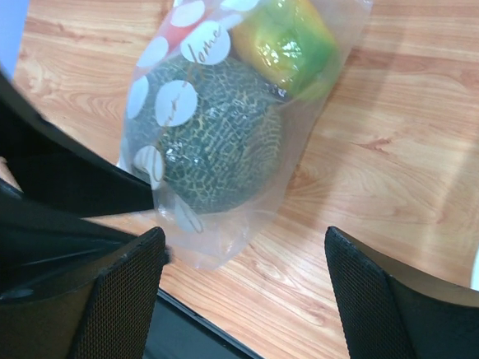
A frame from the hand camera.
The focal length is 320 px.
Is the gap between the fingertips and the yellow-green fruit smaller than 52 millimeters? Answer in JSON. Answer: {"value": false}
